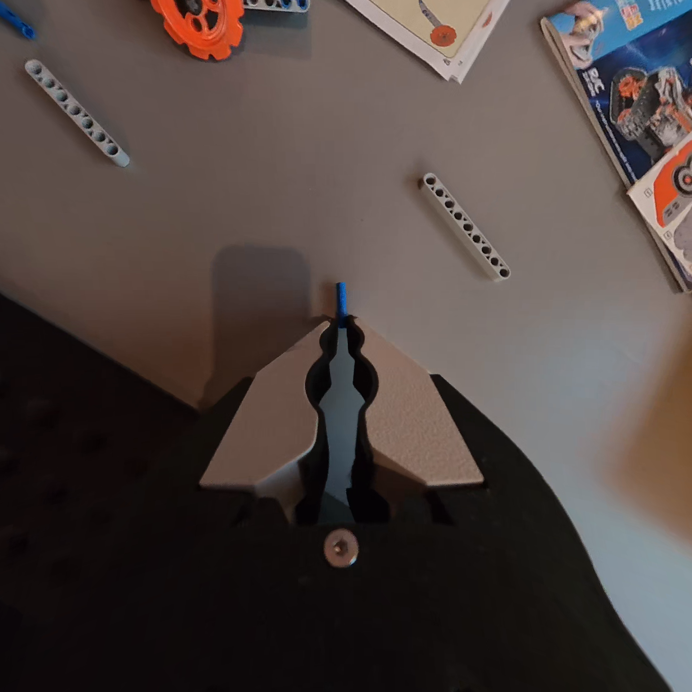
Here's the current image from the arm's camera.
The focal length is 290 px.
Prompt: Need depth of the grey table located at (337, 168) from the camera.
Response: 15.9 cm.

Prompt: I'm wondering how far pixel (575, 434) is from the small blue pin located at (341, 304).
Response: 15.8 cm.

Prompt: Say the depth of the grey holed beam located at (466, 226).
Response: 16.4 cm.

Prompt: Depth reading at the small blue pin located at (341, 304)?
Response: 15.2 cm.

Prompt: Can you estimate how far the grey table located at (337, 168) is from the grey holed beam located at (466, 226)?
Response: 7.9 cm.

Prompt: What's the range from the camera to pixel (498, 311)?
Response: 16.8 cm.

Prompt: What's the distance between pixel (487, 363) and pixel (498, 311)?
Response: 3.1 cm.

